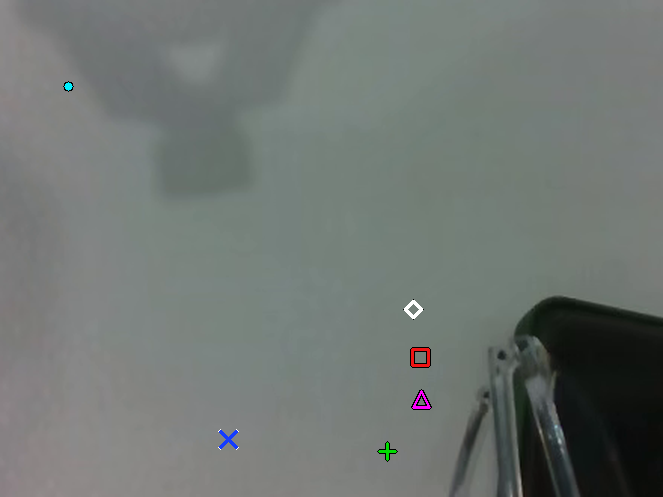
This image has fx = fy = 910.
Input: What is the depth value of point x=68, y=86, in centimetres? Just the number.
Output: 26.6
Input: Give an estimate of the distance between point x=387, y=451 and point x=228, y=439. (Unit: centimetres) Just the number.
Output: 4.2
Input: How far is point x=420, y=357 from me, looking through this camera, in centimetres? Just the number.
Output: 24.8
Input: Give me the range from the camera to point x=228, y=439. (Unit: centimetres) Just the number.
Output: 23.6
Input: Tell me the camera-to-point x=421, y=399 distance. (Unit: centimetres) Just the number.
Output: 24.5
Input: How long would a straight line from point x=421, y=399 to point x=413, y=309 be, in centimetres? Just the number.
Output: 2.5
